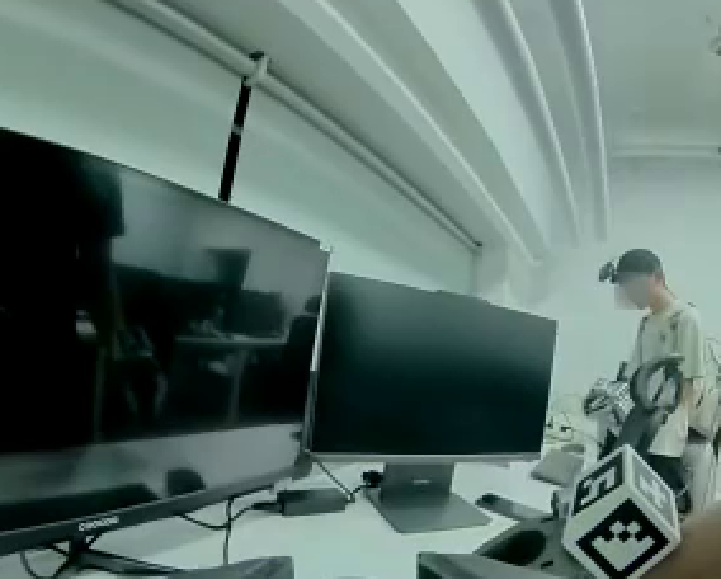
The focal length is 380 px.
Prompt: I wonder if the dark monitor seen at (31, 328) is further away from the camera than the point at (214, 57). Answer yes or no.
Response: No

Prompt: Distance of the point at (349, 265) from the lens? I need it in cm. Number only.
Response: 135.3

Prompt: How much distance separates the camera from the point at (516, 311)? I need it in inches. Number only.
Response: 30.4

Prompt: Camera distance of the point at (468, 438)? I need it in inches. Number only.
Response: 27.8

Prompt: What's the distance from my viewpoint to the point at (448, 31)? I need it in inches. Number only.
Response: 47.9

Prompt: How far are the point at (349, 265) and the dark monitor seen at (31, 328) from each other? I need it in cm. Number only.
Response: 111.6

